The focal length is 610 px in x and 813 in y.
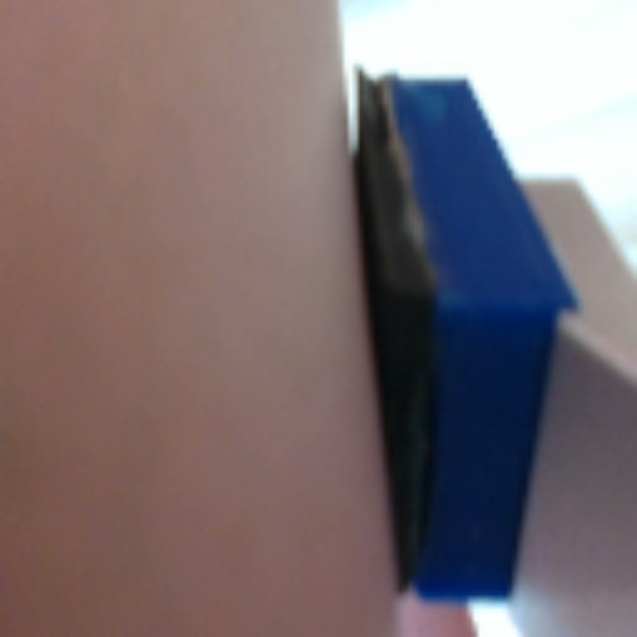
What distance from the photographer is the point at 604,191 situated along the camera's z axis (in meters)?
0.18

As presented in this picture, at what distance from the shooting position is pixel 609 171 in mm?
180
